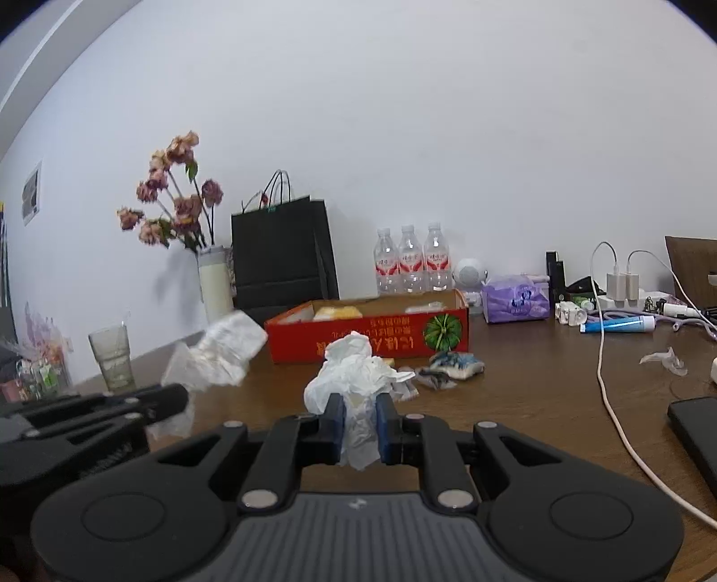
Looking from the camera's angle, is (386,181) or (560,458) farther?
(386,181)

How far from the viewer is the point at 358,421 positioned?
0.137 m

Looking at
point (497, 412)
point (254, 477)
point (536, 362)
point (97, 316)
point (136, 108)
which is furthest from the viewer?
point (97, 316)

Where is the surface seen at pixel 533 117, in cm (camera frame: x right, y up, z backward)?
(46.5, 54.8, -67.9)

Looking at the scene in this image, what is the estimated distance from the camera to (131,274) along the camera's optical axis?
1.093 m

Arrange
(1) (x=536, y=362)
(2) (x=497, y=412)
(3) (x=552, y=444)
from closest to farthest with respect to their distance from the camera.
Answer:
1. (3) (x=552, y=444)
2. (2) (x=497, y=412)
3. (1) (x=536, y=362)

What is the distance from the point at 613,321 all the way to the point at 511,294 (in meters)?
0.226

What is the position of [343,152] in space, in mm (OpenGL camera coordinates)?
(-41, 461, -820)

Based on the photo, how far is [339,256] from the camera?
0.885 meters

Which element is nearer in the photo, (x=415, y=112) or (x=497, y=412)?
(x=497, y=412)

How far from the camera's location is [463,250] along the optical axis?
0.805 meters

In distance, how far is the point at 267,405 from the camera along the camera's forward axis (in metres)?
0.387

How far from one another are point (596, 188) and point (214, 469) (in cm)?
98.9

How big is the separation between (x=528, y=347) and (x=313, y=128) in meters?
0.791

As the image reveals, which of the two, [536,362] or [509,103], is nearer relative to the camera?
[536,362]

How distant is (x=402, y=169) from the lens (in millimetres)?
798

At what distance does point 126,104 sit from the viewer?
0.954 m

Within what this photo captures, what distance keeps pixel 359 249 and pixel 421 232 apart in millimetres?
171

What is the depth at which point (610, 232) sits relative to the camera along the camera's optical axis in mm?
690

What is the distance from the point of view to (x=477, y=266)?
74.5 centimetres

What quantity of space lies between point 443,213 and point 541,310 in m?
0.354

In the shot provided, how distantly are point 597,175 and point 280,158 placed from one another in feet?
2.940

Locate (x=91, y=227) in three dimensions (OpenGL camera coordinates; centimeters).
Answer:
(-123.1, 44.0, -111.7)
